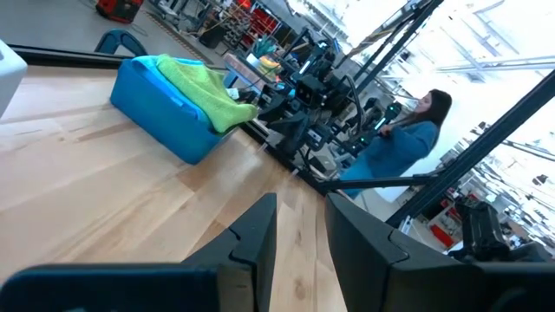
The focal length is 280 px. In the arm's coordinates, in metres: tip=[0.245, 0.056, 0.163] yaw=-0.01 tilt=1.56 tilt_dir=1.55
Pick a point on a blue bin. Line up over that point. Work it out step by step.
Blue bin: pixel (159, 112)
Going straight down, the gripper lands: below the picture
Offset right in the picture: about -0.132 m
Offset up in the picture: about 0.330 m
Picture right, in the arm's axes = (cos(yaw), sin(yaw)) = (cos(-0.01), sin(-0.01)) = (1.000, -0.010)
Picture up, in the arm's axes = (-sin(yaw), cos(yaw)) = (0.010, 1.000)
Move = offset right * picture right + offset up * picture up = -0.132 * (1.000, -0.010) + 0.330 * (0.010, 1.000) = (-0.129, 0.331) m
Target = tip + move = (0.245, 0.056) + (-0.129, 0.331) = (0.116, 0.387) m
Length of the move = sqrt((-0.129)^2 + 0.331^2) = 0.355 m
Lined up to begin with (within 0.02 m)? 0.355 >= 0.02, so no
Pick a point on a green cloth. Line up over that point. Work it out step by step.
Green cloth: pixel (199, 82)
Going straight down, the gripper lands: below the picture
Offset right in the picture: about -0.117 m
Offset up in the picture: about 0.395 m
Picture right, in the arm's axes = (cos(yaw), sin(yaw)) = (cos(-0.01), sin(-0.01)) = (1.000, -0.010)
Picture up, in the arm's axes = (-sin(yaw), cos(yaw)) = (0.010, 1.000)
Move = offset right * picture right + offset up * picture up = -0.117 * (1.000, -0.010) + 0.395 * (0.010, 1.000) = (-0.113, 0.396) m
Target = tip + move = (0.245, 0.056) + (-0.113, 0.396) = (0.132, 0.452) m
Length of the move = sqrt((-0.113)^2 + 0.396^2) = 0.412 m
Lined up to begin with (within 0.02 m)? 0.412 >= 0.02, so no
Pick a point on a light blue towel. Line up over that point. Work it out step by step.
Light blue towel: pixel (143, 63)
Going straight down, the gripper lands: below the picture
Offset right in the picture: about -0.193 m
Offset up in the picture: about 0.350 m
Picture right, in the arm's axes = (cos(yaw), sin(yaw)) = (cos(-0.01), sin(-0.01)) = (1.000, -0.010)
Picture up, in the arm's axes = (-sin(yaw), cos(yaw)) = (0.010, 1.000)
Move = offset right * picture right + offset up * picture up = -0.193 * (1.000, -0.010) + 0.350 * (0.010, 1.000) = (-0.190, 0.352) m
Target = tip + move = (0.245, 0.056) + (-0.190, 0.352) = (0.055, 0.408) m
Length of the move = sqrt((-0.190)^2 + 0.352^2) = 0.400 m
Lined up to begin with (within 0.02 m)? 0.400 >= 0.02, so no
